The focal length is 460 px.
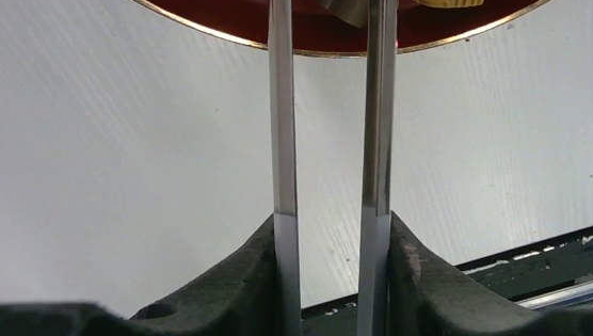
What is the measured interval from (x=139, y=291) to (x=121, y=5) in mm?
186

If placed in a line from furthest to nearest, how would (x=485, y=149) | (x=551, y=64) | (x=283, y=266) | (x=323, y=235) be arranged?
(x=323, y=235) → (x=485, y=149) → (x=551, y=64) → (x=283, y=266)

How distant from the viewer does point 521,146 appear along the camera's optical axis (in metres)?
0.247

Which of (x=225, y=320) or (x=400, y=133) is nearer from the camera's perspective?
(x=225, y=320)

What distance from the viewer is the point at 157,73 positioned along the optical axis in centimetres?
22.5

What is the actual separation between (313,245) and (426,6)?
0.159 m

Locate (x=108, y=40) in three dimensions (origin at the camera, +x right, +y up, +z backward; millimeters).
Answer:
(-85, 58, -216)

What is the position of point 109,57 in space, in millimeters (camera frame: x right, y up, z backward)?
(-86, 51, -221)

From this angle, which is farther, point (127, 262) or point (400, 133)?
point (127, 262)

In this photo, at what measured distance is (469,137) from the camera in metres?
0.244

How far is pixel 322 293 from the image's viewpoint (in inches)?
12.39

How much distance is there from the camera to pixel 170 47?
218 mm

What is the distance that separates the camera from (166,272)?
302 millimetres

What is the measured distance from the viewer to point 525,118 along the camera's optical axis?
23.7 cm

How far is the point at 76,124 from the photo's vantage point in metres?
0.241

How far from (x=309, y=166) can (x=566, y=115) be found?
14.3cm

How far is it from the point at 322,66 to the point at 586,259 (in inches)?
8.98

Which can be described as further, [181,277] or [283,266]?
[181,277]

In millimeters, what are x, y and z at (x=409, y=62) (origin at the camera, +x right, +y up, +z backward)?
(55, 52, -220)

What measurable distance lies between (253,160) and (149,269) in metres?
0.107

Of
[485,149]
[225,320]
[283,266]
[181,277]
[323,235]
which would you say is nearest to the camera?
[225,320]

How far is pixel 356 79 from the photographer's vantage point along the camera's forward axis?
8.88 inches
